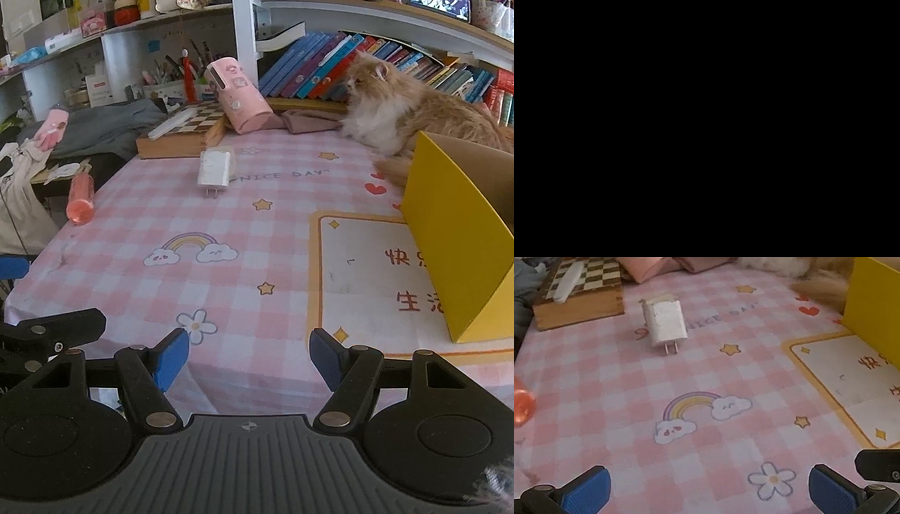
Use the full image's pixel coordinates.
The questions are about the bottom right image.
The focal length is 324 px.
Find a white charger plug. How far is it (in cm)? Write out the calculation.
Pixel: (665, 324)
Edges: (646, 326), (683, 317)
Span in pixels = √((683 − 646)² + (326 − 317)²) = 38 px
Actual span ≈ 4.7 cm
Distance from the camera = focal length × actual span ÷ span in pixels = 324 × 4.7 ÷ 38 = 40.1 cm
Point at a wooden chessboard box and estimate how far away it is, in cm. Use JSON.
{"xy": [579, 292], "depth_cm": 45.6}
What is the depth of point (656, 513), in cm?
23.6
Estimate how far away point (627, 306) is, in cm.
51.0
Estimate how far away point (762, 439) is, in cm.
29.4
